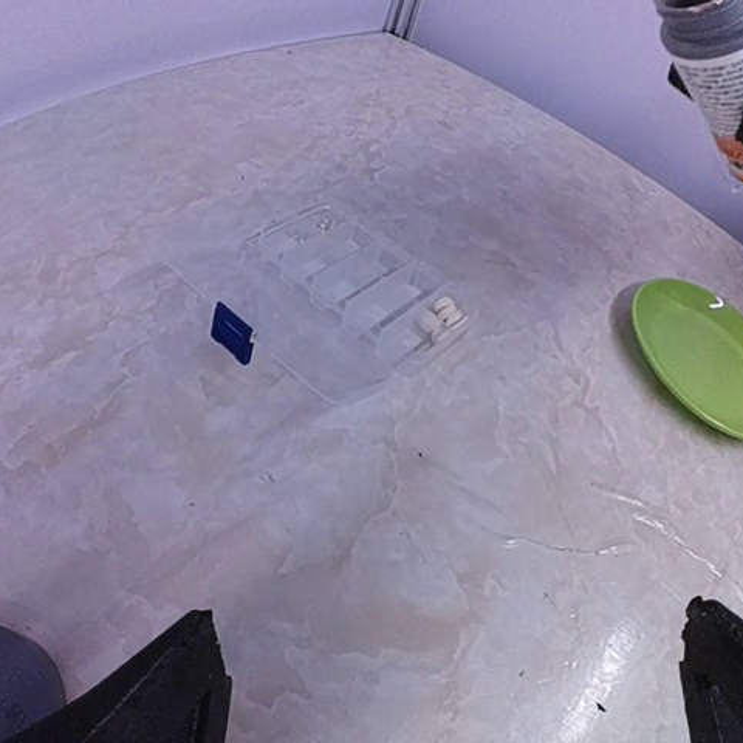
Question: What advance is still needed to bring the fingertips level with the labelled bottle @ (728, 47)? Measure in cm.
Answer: 13.8

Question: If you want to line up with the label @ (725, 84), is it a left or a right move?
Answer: right

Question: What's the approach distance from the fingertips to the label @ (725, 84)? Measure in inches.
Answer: 5.8

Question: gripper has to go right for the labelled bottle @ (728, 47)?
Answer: Yes

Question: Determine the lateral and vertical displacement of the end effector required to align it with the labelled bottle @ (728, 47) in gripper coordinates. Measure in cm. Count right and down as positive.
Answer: (10.7, -12.6)

